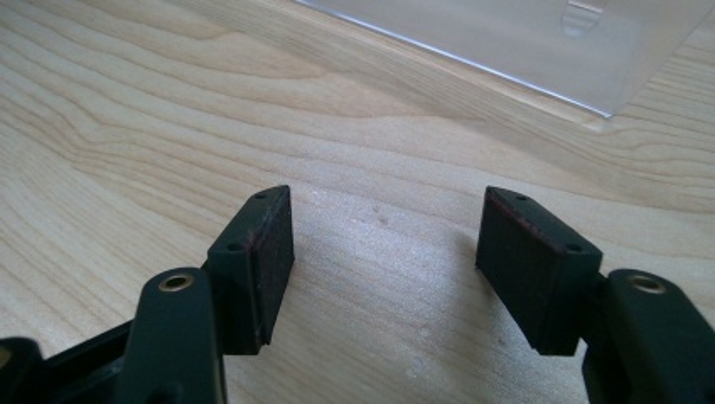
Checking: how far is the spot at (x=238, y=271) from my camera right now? 65 mm
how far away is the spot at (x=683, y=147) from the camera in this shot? 130 mm
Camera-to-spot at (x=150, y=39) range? 154 mm
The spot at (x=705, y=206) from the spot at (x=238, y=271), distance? 146 mm
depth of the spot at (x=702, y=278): 107 mm
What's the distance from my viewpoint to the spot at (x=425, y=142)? 130 mm
